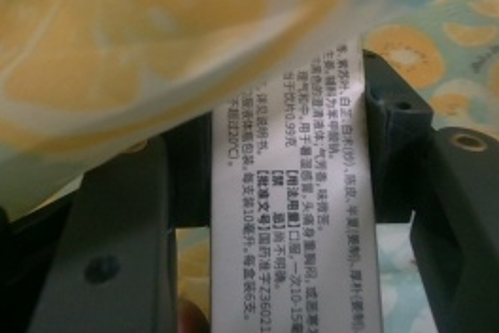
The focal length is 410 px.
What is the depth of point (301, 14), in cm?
7.4
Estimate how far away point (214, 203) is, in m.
0.085
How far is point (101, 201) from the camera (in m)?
0.065
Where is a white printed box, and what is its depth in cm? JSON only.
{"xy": [290, 193], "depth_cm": 8.7}
